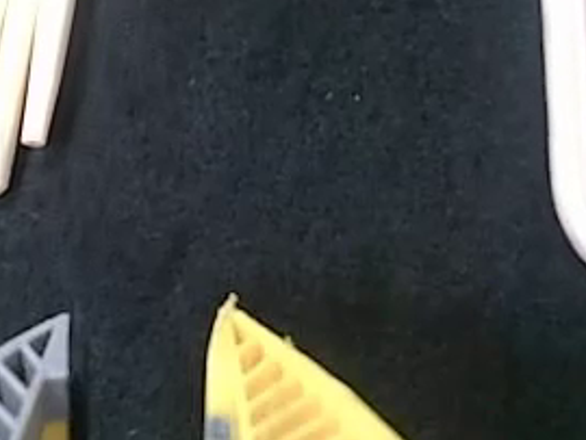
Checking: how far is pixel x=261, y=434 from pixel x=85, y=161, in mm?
~61 millimeters
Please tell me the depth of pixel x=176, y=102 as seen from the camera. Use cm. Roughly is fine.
~15 centimeters
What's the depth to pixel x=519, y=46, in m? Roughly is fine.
~0.15 meters
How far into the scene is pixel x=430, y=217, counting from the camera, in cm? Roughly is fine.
~15 centimeters
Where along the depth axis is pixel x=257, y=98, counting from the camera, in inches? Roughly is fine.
~6 inches
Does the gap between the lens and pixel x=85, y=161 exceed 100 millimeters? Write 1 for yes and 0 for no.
1
